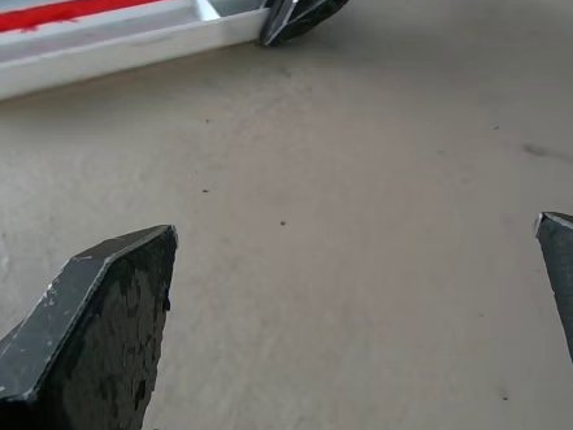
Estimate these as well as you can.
**Question:** When you look at this picture and think about how far things are from the camera, which would you say is nearer, point [204, 200] or point [109, 364]?
A: point [109, 364] B: point [204, 200]
**Answer:** A

**Question:** What's the straight distance from point [130, 290] over to point [304, 411]?
A: 6 cm B: 4 cm C: 10 cm D: 16 cm
**Answer:** C

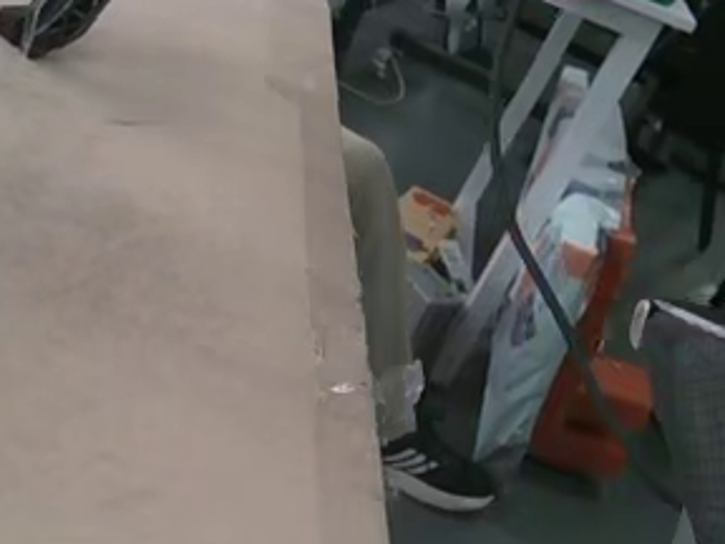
**Question:** When you look at this picture and think about how far things are from the camera, which would you say is nearer, point [658, 368] or point [104, 303]?
A: point [658, 368] B: point [104, 303]
**Answer:** A

**Question:** What's the straight distance from point [109, 396] over to point [310, 525]?
A: 7 cm B: 15 cm C: 32 cm
**Answer:** A

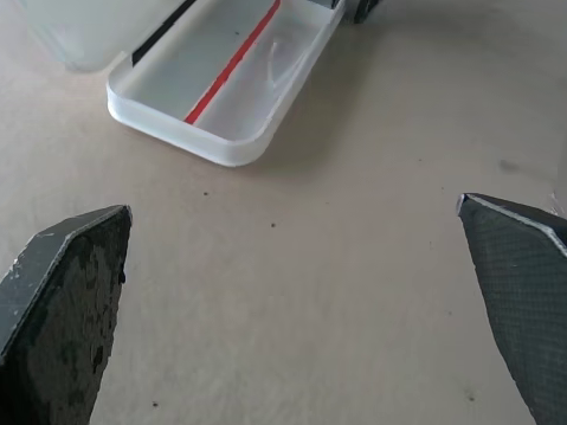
**Question:** When you look at this picture and think about how far things are from the camera, which would you say is nearer, point [188, 18] or point [232, 394]?
A: point [232, 394] B: point [188, 18]
**Answer:** A

**Question:** What's the straight distance from point [217, 85] over to point [162, 412]?
A: 16 cm B: 34 cm
**Answer:** A

